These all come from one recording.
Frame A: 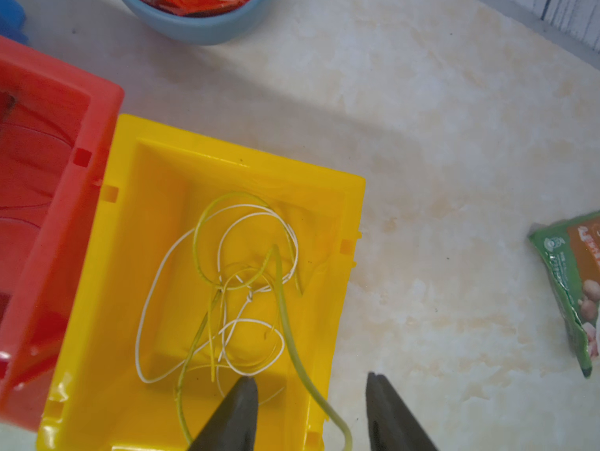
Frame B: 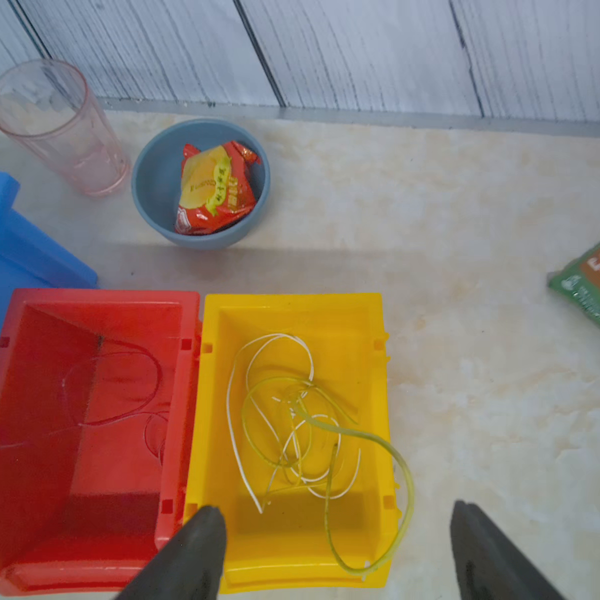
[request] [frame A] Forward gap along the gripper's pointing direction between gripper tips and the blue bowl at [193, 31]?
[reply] 13.4 centimeters
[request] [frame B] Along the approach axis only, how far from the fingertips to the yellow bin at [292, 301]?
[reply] 14.4 centimeters
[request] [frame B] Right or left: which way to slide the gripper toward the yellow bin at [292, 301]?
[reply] left
